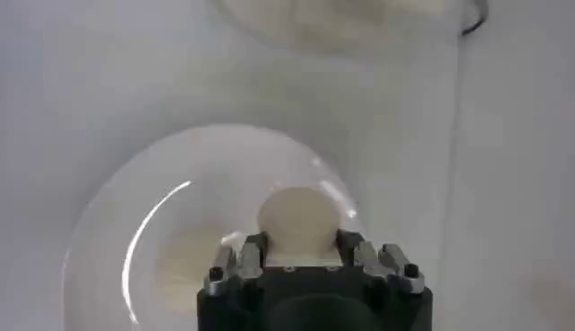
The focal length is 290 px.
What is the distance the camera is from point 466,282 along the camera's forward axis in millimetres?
403

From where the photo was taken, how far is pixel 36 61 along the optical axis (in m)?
0.256

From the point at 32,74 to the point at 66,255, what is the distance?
16.2 centimetres

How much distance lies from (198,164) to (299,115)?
0.415 ft

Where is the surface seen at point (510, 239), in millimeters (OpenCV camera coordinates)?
(309, 97, 405)

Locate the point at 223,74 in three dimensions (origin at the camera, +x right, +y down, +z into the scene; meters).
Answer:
(-0.070, -0.101, 0.311)

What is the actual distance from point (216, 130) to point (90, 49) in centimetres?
13.8

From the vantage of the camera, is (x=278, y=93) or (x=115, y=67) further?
(x=278, y=93)

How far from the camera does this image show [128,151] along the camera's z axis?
27.7cm

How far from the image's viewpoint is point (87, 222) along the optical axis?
0.258 metres

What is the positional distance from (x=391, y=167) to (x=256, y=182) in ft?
0.594

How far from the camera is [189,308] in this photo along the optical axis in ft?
0.948

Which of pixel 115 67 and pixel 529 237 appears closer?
pixel 115 67

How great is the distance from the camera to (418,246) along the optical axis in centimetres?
39.0

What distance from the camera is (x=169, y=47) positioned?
0.293 metres

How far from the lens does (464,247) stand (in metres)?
0.410

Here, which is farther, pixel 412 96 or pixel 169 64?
pixel 412 96

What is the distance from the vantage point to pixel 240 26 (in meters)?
0.318

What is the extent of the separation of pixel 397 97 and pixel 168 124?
28.5cm

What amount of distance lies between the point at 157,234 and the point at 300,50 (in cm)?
25.2

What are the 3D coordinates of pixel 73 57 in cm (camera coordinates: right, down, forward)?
(-19.9, -10.3, 26.6)
